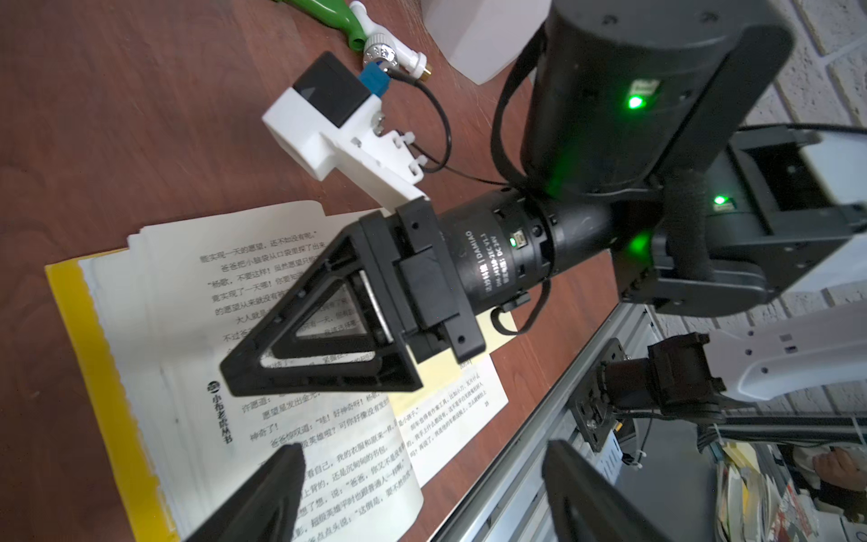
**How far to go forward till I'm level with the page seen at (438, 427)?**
4 in.

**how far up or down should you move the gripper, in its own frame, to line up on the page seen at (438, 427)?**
5 in down.

